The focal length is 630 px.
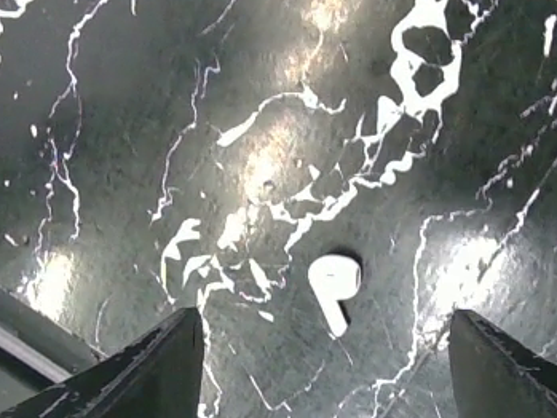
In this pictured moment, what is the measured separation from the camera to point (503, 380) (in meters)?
0.095

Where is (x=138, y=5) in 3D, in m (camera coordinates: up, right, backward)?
(0.072, -0.049, -0.229)

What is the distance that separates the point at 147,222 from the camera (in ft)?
0.834

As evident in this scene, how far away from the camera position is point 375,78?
203mm

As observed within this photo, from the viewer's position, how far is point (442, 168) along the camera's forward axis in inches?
7.96

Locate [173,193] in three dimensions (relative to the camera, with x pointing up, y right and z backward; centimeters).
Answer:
(0.6, -4.0, -24.6)

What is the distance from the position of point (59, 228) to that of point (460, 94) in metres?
0.175

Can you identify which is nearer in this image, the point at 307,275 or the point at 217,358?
the point at 307,275

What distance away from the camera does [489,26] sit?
185 millimetres

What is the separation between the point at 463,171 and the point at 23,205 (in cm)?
18.7

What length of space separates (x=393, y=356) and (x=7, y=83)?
0.615 feet

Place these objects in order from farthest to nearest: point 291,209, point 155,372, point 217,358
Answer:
point 217,358 → point 291,209 → point 155,372

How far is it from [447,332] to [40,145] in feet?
0.584

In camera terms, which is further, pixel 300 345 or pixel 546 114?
pixel 300 345

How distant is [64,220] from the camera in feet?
0.888

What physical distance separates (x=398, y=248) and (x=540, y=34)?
0.082 m

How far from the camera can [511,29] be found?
18.3 centimetres

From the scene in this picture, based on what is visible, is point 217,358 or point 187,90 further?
point 217,358

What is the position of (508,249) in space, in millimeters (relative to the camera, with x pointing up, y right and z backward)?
(-13, 76, -201)

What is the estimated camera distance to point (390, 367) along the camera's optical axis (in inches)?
9.06

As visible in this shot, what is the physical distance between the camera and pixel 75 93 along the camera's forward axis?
25.1 centimetres

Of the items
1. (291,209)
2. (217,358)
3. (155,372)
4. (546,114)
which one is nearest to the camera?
(155,372)

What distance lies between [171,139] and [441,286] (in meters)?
0.113
